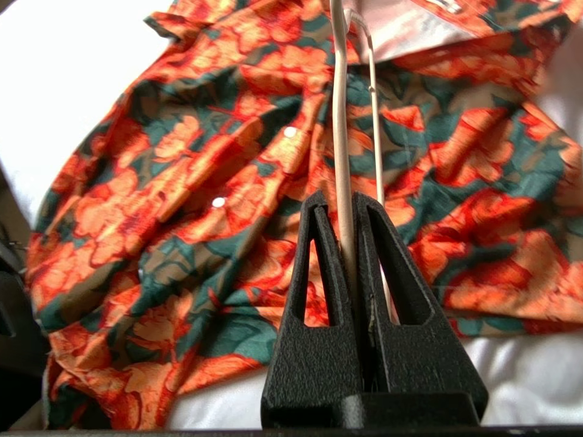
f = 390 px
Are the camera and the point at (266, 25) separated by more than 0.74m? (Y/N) N
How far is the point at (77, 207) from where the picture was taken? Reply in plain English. About 0.485m.
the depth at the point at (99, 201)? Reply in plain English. Around 0.473m.
